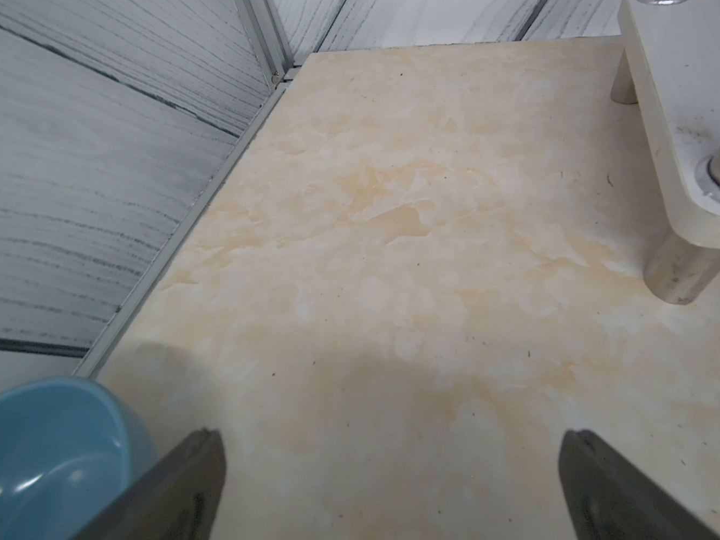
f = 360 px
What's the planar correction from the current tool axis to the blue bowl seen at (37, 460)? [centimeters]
Go 16.0 cm left and 7.5 cm down.
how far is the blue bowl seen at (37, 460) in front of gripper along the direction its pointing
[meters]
0.044 m forward.
